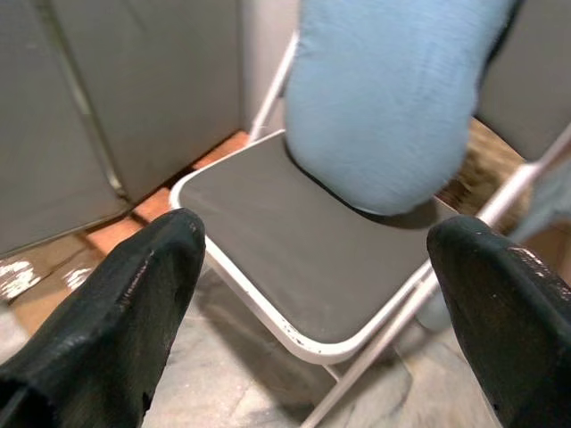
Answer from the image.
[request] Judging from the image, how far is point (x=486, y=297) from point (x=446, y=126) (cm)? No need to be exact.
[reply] about 41 centimetres
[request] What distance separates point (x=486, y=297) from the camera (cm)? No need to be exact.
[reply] about 8 centimetres
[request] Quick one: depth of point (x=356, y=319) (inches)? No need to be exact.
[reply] about 18 inches
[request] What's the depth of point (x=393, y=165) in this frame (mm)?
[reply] about 496 millimetres
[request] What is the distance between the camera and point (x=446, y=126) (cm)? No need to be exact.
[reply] about 44 centimetres
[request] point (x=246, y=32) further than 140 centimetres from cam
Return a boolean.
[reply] false
